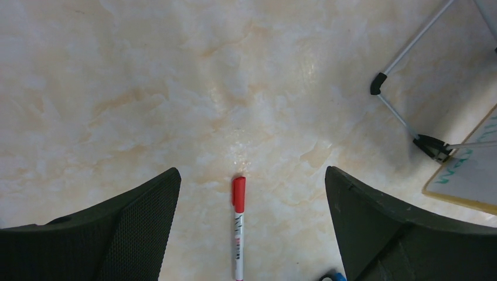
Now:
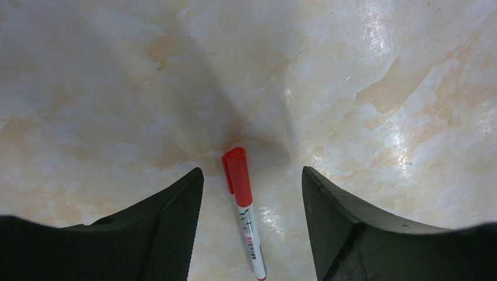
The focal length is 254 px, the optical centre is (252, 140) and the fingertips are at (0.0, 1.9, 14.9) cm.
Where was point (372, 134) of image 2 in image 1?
[309, 179]
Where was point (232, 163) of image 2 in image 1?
[238, 183]
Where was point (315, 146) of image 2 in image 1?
[280, 182]
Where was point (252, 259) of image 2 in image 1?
[236, 259]
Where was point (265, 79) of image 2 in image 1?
[257, 143]
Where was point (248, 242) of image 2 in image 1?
[236, 243]
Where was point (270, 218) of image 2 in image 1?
[250, 229]
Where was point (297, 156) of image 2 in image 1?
[270, 186]
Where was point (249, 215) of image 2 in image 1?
[241, 220]
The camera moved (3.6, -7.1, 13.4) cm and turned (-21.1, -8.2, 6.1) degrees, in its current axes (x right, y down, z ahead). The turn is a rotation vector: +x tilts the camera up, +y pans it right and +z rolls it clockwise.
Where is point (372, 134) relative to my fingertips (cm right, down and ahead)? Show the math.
Same point in image 1: (309, 179)
Lens distortion: small
Corrected for the turn = (309, 179) rotated by (21.1, 8.2, -6.1) degrees = (349, 75)
Disparity in y = 75 - 134 = -59 px
Pixels from centre = 75 - 140 = -65 px
Depth = (focal length * move down - pixels from centre * move ahead) / disparity = (254 * (-7.1) - (-65) * 13.4) / (-59) = (-1803.4 - (-871)) / (-59) = -932.4 / (-59) = 15.8 cm
Right of the camera = (x - centre x) * depth / focal length = (372 - 252) * 15.8 / 254 = 7.5 cm
Down from the camera = (y - centre y) * depth / focal length = (134 - 140) * 15.8 / 254 = -0.4 cm
Offset = (right, down, depth) - fingertips = (7.5, -0.4, 15.8) - (0.0, 1.9, 14.9) = (7.5, -2.3, 0.9) cm
Would closing now pinch that exact spot? no
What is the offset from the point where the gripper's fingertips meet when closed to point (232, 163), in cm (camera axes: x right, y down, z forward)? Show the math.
Same point in image 1: (238, 183)
Lens distortion: small
Corrected for the turn = (238, 183) rotated by (21.1, 8.2, -6.1) degrees = (274, 88)
Disparity in y = 88 - 163 = -75 px
Pixels from centre = 88 - 140 = -52 px
Depth = (focal length * move down - pixels from centre * move ahead) / disparity = (254 * (-7.1) - (-52) * 13.4) / (-75) = (-1803.4 - (-696.8)) / (-75) = -1106.6 / (-75) = 14.8 cm
Right of the camera = (x - centre x) * depth / focal length = (232 - 252) * 14.8 / 254 = -1.2 cm
Down from the camera = (y - centre y) * depth / focal length = (163 - 140) * 14.8 / 254 = 1.3 cm
Offset = (right, down, depth) - fingertips = (-1.2, 1.3, 14.8) - (0.0, 1.9, 14.9) = (-1.2, -0.6, -0.1) cm
Would closing now pinch that exact spot? yes
